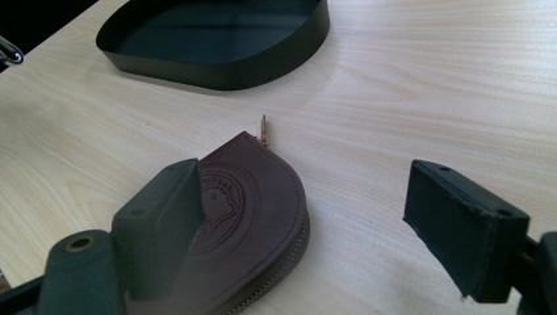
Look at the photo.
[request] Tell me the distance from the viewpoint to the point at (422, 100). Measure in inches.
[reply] 7.5 in
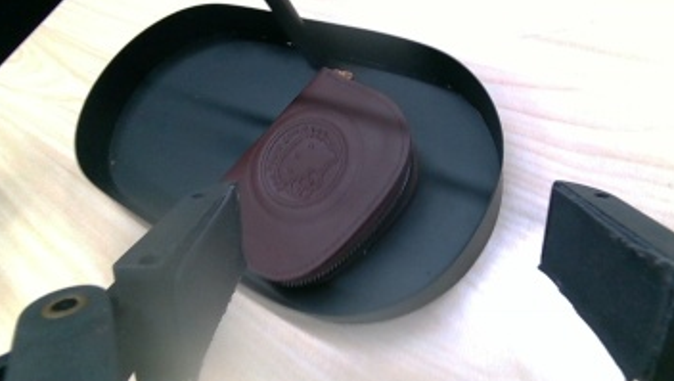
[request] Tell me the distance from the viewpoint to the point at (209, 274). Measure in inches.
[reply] 3.2 in
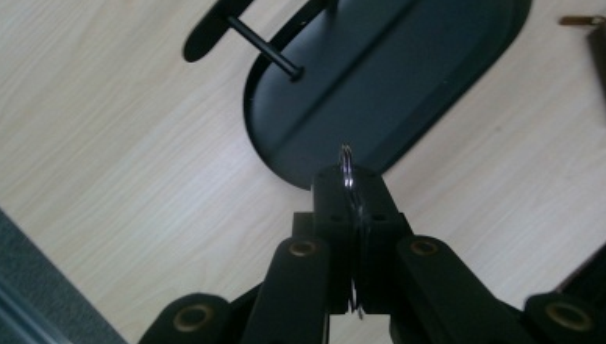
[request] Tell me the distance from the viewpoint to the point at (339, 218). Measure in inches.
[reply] 3.3 in
